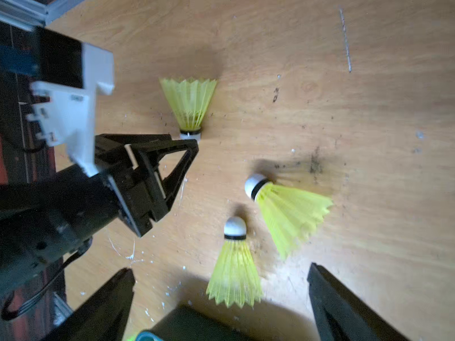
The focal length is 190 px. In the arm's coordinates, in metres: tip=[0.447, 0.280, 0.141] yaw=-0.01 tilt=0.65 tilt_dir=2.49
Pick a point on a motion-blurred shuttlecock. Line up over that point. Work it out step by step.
Motion-blurred shuttlecock: at (189, 94)
Spot straight below the gripper: (268, 220)
Gap right in the image ≈ -0.098 m
Gap up in the image ≈ 0.120 m
Image right, in the arm's axes = (cos(yaw), sin(yaw)) = (cos(-0.01), sin(-0.01)) = (1.000, -0.010)
Image up, in the arm's axes = (-sin(yaw), cos(yaw)) = (0.010, 1.000)
Move = gap right × image right + gap up × image up = -0.098 × (1.000, -0.010) + 0.120 × (0.010, 1.000) = (-0.097, 0.121) m
Target = tip + move = (0.447, 0.280) + (-0.097, 0.121) = (0.350, 0.401) m
Length of the move = √((-0.097)² + 0.121²) = 0.155 m
Lined up before the move (within 0.02 m)? 0.155 ≥ 0.02, so no
